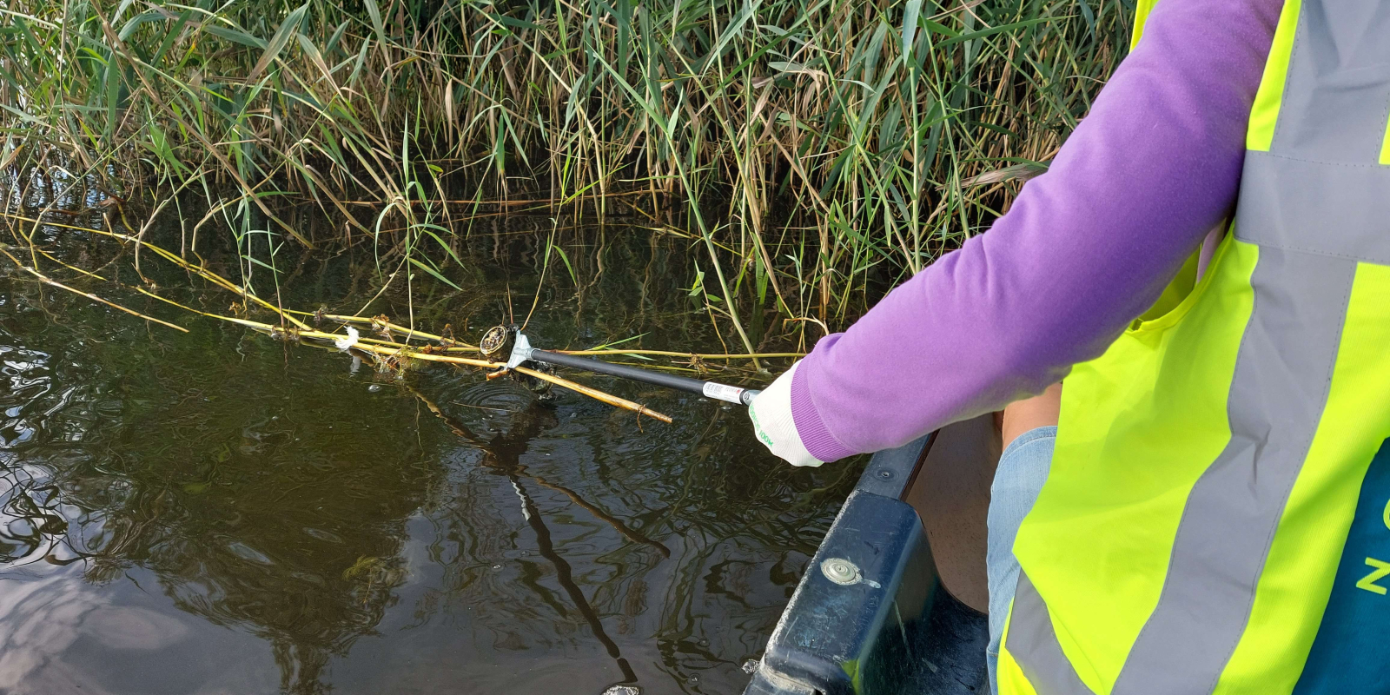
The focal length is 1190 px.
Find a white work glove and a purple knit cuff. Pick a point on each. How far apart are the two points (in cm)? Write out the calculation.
White work glove: at (780, 421), depth ~ 140.8 cm
Purple knit cuff: at (813, 421), depth ~ 135.0 cm
Gap across the image ~ 3.4 cm
Depth gap = 140.8 - 135.0 = 5.8 cm
Total distance = sqrt(gap across the image**2 + depth gap**2) = sqrt(3.4**2 + 5.8**2) = 6.7 cm
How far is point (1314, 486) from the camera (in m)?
1.099
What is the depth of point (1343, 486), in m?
1.096
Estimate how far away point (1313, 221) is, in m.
1.082
